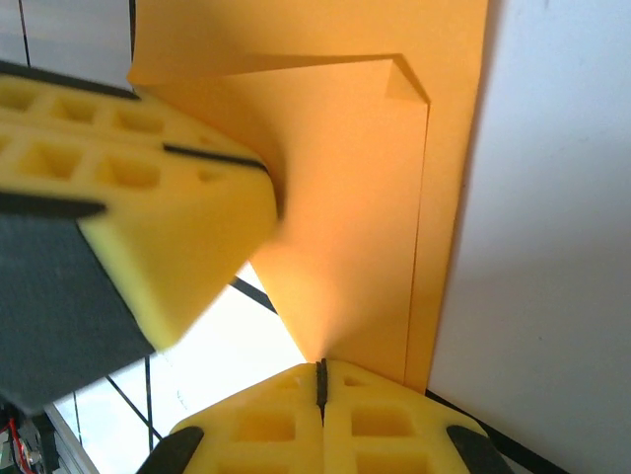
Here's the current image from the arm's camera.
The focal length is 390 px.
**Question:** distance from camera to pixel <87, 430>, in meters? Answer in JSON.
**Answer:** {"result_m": 0.254}

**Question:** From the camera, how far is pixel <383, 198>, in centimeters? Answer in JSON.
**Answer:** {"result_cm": 7.3}

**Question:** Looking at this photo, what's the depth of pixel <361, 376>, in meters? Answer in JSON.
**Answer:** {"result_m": 0.081}

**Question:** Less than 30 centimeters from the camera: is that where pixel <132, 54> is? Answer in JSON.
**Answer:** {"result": true}

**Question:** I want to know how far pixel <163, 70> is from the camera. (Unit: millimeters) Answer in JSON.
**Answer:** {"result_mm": 106}

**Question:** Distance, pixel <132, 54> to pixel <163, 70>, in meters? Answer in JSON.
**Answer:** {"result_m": 0.023}

